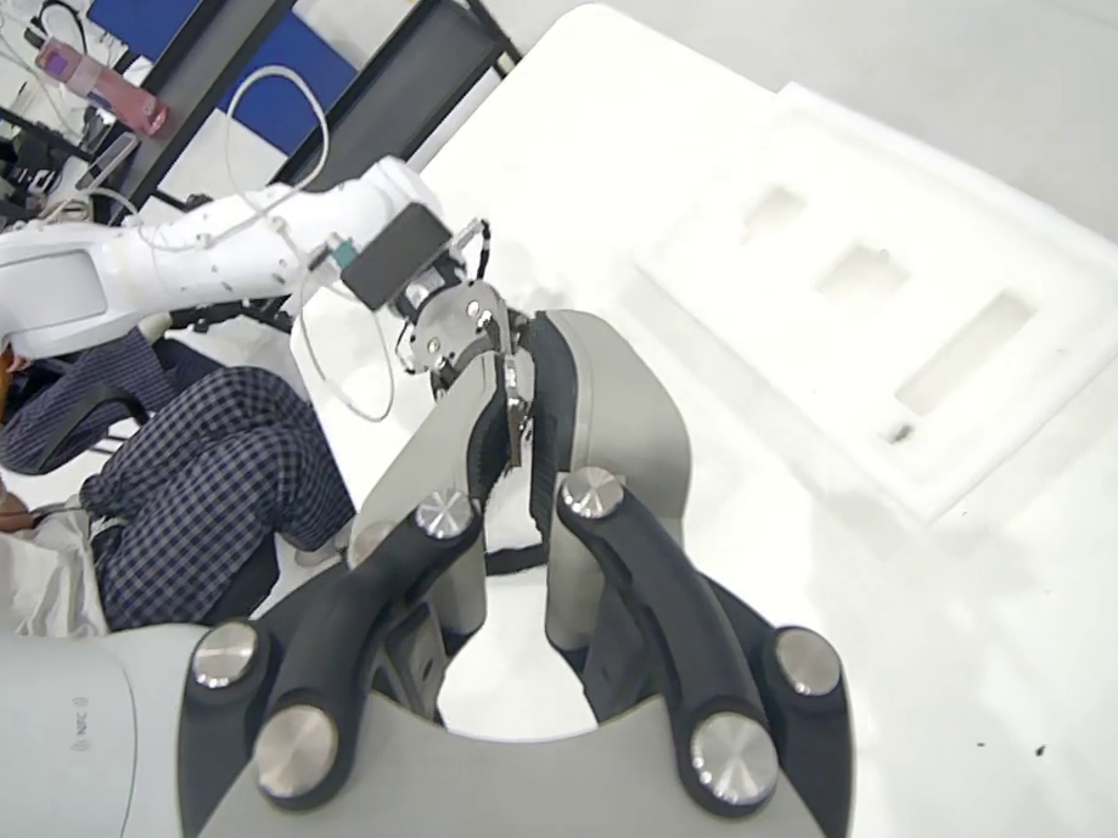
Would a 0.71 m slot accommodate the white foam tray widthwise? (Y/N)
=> Y.
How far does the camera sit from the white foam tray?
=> 0.390 m.
